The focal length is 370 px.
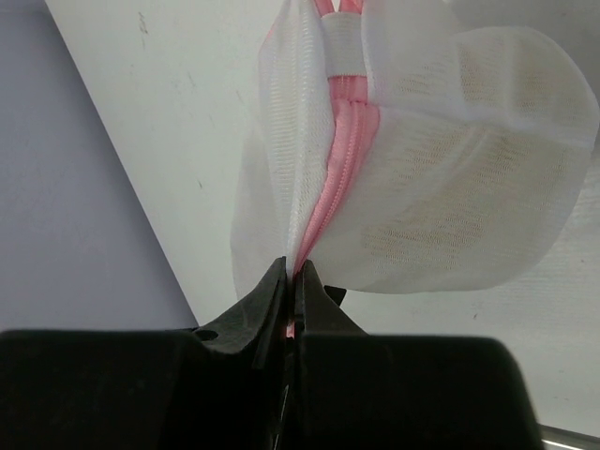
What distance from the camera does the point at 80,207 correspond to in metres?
0.645

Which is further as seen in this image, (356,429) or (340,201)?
(340,201)

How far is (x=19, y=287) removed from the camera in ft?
1.875

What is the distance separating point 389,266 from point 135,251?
636 mm

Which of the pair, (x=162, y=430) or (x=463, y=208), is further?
(x=463, y=208)

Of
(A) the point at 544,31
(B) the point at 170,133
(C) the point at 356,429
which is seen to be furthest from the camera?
(B) the point at 170,133

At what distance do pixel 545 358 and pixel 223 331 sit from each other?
1.050ft

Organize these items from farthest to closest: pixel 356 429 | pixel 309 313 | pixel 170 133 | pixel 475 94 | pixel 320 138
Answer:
pixel 170 133 → pixel 475 94 → pixel 320 138 → pixel 309 313 → pixel 356 429

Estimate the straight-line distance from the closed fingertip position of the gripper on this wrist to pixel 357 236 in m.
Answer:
0.040

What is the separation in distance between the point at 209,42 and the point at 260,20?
8.3 centimetres

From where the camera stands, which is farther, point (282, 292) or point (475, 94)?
point (475, 94)

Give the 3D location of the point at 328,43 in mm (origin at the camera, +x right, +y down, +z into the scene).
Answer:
(8, -71, 144)

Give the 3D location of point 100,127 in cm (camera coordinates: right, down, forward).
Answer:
(-38.8, -17.9, 68.4)

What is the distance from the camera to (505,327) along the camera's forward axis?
31.1 cm

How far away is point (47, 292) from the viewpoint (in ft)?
1.953

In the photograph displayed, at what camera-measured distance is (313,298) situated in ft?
0.333

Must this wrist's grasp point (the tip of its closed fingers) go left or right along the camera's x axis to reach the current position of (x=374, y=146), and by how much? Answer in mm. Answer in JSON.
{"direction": "right", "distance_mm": 34}

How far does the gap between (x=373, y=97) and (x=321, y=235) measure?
0.197ft

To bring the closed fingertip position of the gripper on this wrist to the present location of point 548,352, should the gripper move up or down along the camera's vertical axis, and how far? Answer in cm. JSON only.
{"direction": "down", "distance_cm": 8.6}

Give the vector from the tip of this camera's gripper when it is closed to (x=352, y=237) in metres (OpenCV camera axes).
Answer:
(0.027, -0.012, 0.023)

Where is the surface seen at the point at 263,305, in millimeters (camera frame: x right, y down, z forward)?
(-11, 21, 96)

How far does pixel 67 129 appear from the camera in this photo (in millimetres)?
647

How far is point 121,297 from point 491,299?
61.8cm

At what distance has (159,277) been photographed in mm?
724

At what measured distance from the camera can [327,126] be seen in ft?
0.459

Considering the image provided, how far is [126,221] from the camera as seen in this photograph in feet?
2.278

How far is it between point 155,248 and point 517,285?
63.9 cm
